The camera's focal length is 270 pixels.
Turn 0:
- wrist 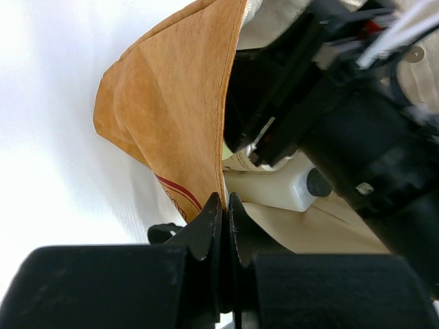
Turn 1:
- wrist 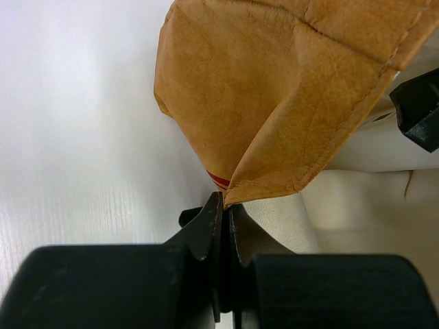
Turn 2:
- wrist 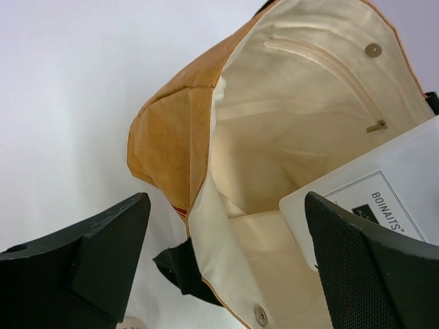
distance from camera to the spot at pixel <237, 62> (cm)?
roughly 26.8 centimetres
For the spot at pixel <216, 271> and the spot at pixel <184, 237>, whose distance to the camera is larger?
the spot at pixel <184, 237>
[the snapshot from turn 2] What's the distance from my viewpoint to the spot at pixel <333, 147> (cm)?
roughly 35.4 centimetres
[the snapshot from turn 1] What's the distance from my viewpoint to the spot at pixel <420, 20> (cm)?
roughly 7.4 centimetres
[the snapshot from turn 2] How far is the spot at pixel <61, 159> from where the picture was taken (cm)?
roughly 37.6 centimetres
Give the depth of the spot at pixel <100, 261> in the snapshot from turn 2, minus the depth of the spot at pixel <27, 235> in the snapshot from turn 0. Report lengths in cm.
-20.6 centimetres
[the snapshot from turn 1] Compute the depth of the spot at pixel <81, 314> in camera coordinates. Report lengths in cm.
roughly 2.9 centimetres
